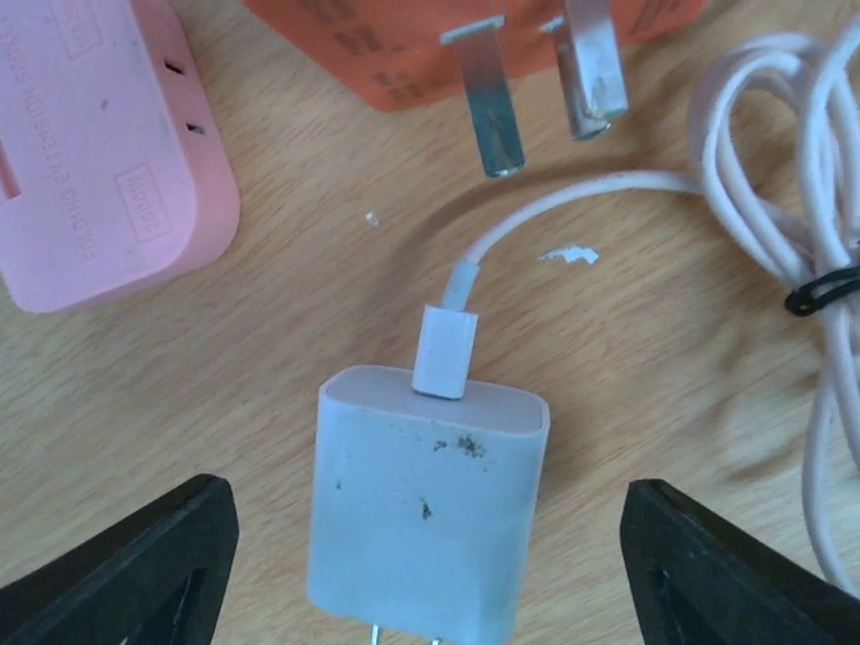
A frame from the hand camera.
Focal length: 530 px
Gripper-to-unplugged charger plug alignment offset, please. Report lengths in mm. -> Left 0 mm / up 5 mm.
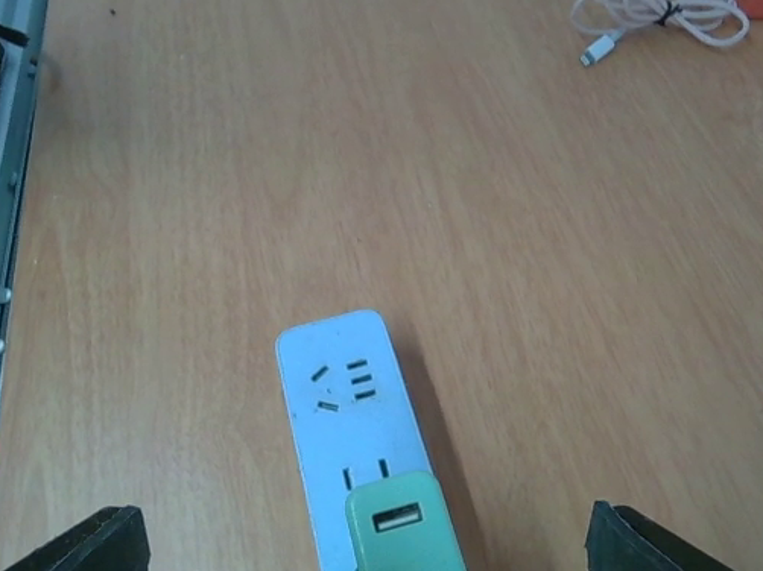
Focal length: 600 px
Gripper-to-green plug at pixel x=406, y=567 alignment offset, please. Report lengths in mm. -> Right 10 mm / down 44 mm.
